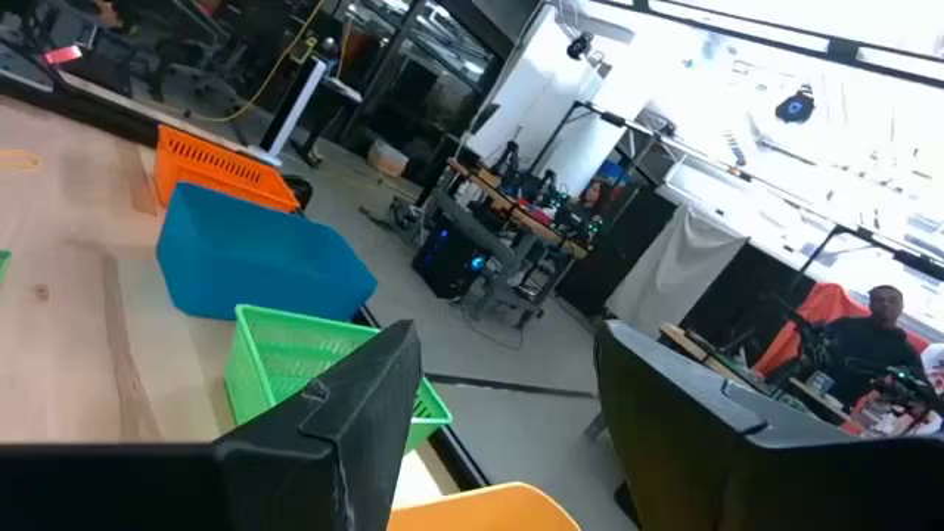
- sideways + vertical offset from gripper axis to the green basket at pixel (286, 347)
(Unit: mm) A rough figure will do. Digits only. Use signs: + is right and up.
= -154, -140
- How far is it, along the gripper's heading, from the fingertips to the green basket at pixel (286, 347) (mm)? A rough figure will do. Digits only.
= 231
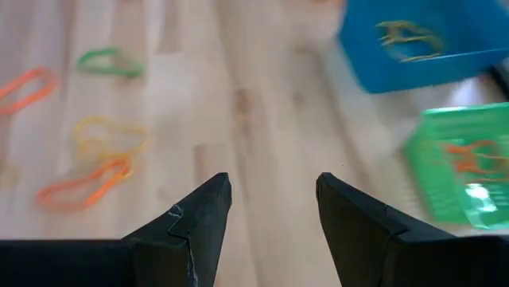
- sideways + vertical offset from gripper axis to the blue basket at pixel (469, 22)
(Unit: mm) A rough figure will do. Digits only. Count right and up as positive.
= 280, 83
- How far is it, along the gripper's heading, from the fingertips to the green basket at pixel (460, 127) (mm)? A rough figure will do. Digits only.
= 170
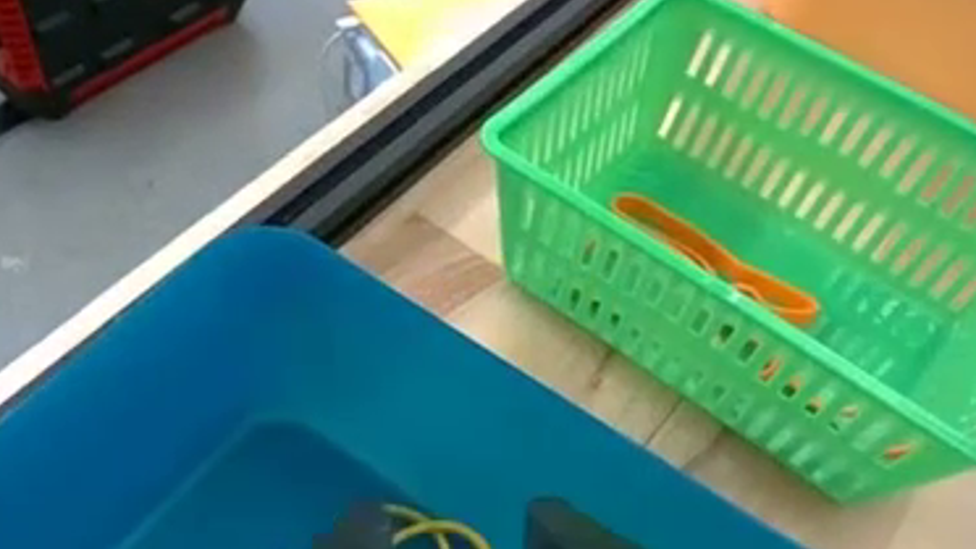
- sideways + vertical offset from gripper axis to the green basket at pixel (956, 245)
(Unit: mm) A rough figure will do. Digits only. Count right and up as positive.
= 168, 6
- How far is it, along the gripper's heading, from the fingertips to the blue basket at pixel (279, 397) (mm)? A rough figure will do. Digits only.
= 120
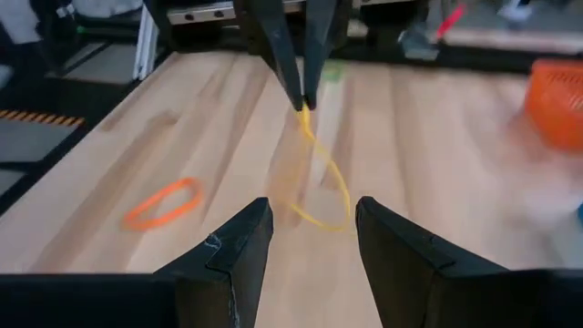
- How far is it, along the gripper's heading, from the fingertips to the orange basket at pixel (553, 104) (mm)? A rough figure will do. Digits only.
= 238
